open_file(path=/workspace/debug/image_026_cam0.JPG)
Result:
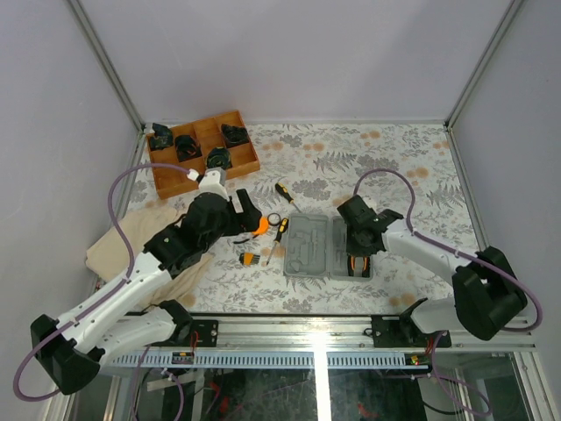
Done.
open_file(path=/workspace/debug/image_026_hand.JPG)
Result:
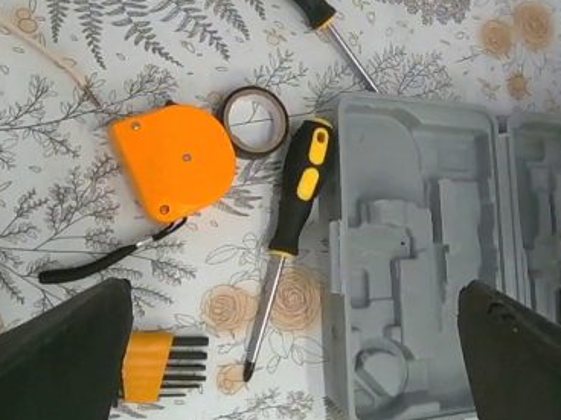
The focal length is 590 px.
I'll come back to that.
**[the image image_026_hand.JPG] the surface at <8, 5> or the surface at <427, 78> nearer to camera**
the surface at <8, 5>

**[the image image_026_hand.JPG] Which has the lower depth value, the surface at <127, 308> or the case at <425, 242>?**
the surface at <127, 308>

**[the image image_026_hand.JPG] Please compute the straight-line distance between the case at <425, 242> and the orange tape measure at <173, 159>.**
16.5 centimeters

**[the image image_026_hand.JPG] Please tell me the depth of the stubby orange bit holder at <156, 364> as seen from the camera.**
31.3 centimeters

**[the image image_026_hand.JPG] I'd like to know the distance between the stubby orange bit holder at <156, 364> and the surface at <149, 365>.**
0.3 centimeters

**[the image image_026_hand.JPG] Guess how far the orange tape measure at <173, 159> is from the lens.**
31.7 centimeters

